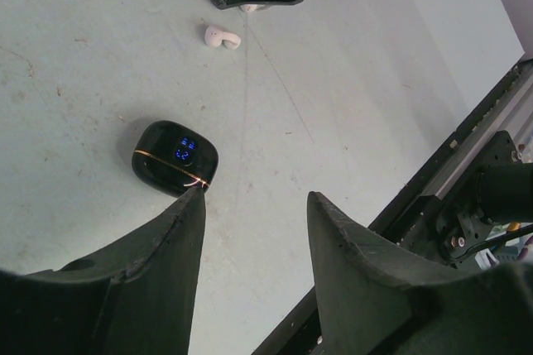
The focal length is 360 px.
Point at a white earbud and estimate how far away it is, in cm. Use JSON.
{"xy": [222, 37], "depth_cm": 26.0}
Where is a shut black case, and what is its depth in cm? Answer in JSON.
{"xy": [175, 156], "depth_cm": 22.3}
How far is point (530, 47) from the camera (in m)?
0.567
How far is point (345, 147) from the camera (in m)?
0.326
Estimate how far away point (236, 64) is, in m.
0.281
